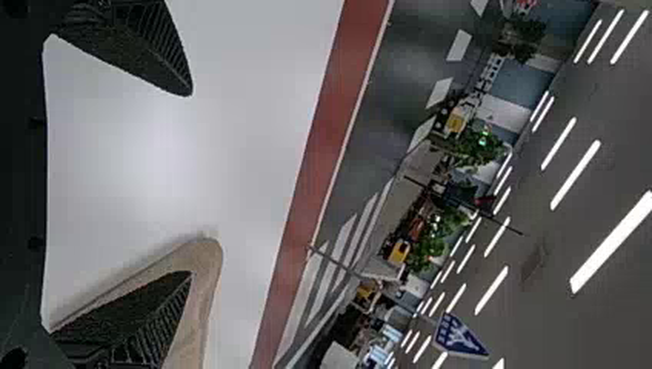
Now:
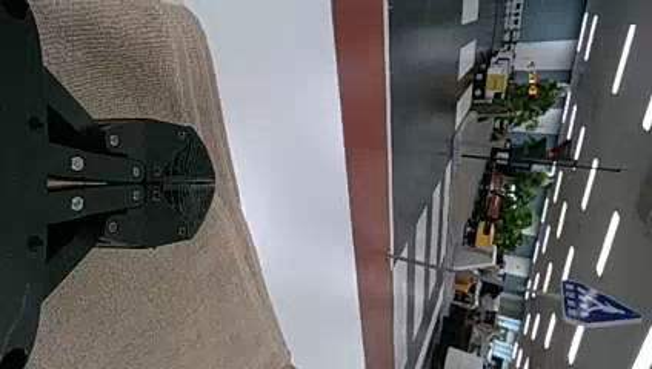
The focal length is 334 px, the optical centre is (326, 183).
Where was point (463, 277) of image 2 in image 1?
[367, 284]
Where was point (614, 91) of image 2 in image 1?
[542, 167]
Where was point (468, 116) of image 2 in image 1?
[422, 142]
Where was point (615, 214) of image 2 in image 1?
[505, 268]
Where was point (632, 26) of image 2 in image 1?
[573, 119]
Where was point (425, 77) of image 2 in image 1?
[397, 96]
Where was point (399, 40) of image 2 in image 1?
[388, 52]
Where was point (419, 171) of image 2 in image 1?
[362, 178]
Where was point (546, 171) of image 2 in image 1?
[469, 213]
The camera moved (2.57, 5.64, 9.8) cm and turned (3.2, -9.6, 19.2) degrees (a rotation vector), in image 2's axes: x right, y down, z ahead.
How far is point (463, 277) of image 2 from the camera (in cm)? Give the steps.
Same point in image 1: (367, 284)
Lens distortion: small
Without the rotation = (367, 284) rotated by (-3.2, 9.6, -19.2) degrees = (463, 279)
Shift in y = 279 - 277 = 2 px, too small to triangulate
Depth ≈ 802.8 cm
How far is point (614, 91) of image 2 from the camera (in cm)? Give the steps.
Same point in image 1: (542, 167)
Lens distortion: small
Without the rotation = (542, 167) rotated by (-3.2, 9.6, -19.2) degrees = (611, 95)
Shift in y = 95 - 91 = 4 px, too small to triangulate
Depth ≈ 668.0 cm
